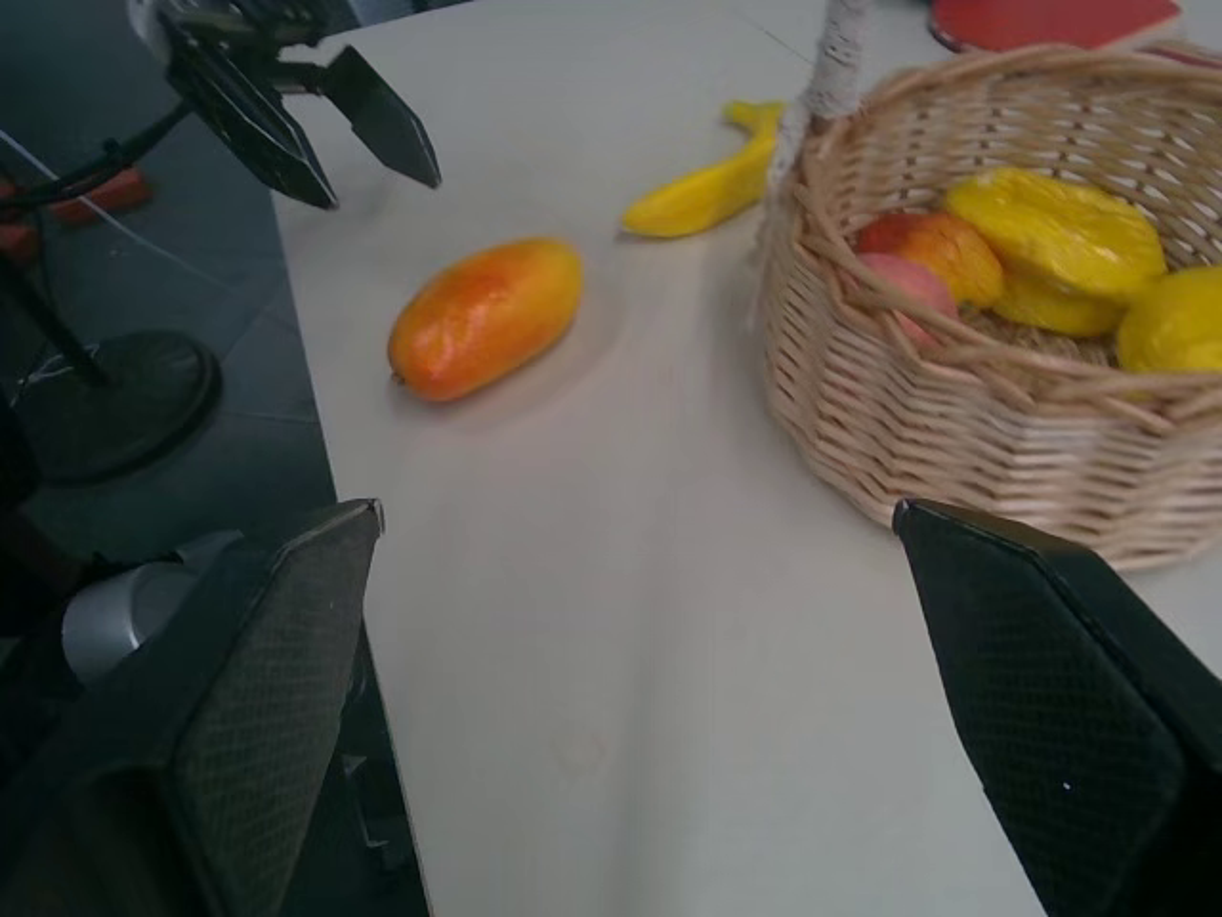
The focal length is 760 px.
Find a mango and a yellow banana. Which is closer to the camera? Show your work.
Mango: pixel (499, 306), depth ≈ 33.7 cm
Yellow banana: pixel (701, 199), depth ≈ 40.8 cm
Comparison: 33.7 < 40.8
Closer to the camera: mango
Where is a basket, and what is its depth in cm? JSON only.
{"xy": [1003, 421], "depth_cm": 23.6}
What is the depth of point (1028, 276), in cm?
32.5
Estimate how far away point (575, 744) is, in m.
0.263
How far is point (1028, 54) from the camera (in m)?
0.314
